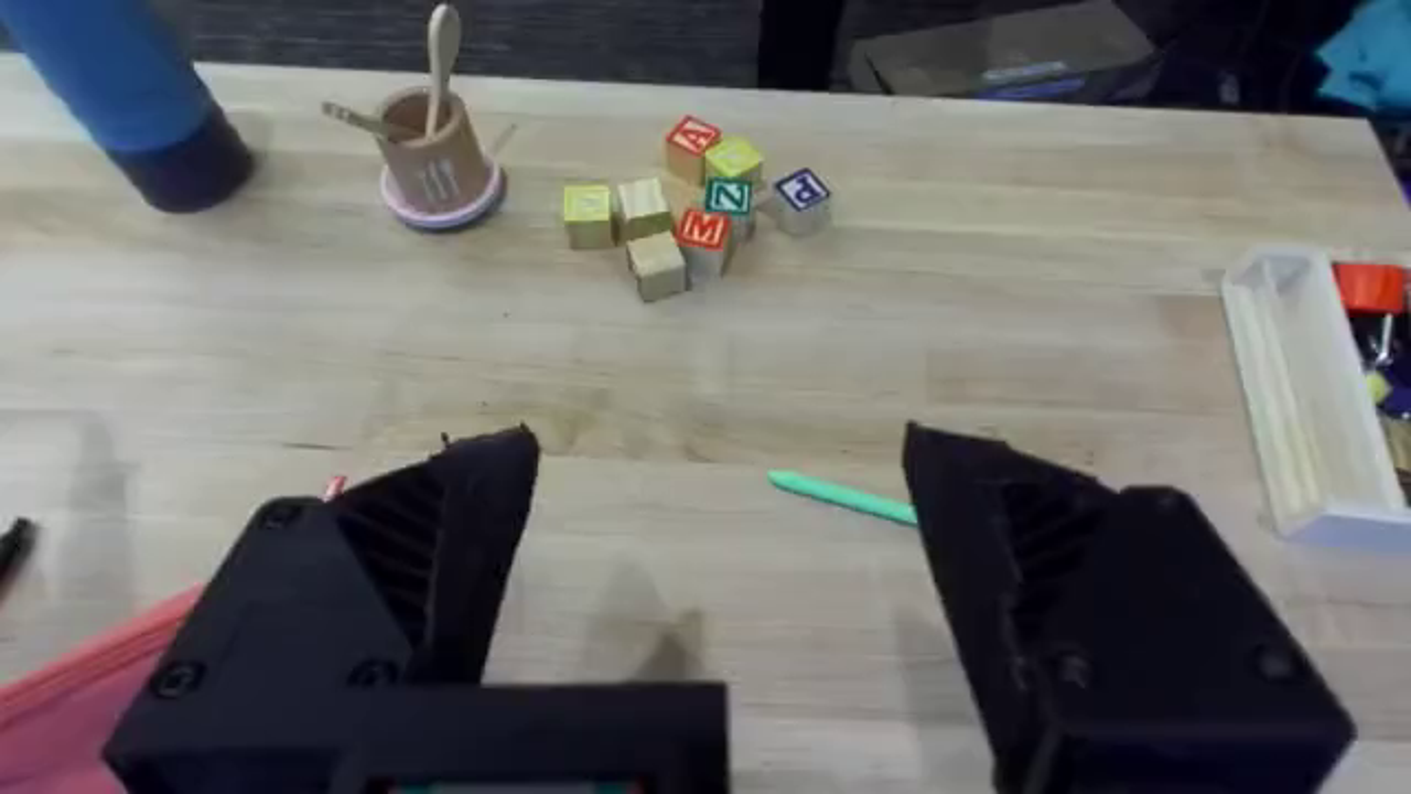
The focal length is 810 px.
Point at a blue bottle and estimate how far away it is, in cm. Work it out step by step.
Location: (104, 54)
Endpoints: (84, 123), (178, 47)
Span in the image = sqrt((178 - 84)^2 + (123 - 47)^2) = 121 px
True span ≈ 7.2 cm
Distance from the camera = focal length * true span / span in the image = 810 * 7.2 / 121 = 48.2 cm
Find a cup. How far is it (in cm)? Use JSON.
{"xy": [444, 184], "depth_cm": 52.0}
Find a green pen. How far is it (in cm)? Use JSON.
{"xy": [790, 481], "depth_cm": 46.2}
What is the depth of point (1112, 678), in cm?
10.8
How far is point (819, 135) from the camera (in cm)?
60.4
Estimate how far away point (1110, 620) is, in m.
0.117
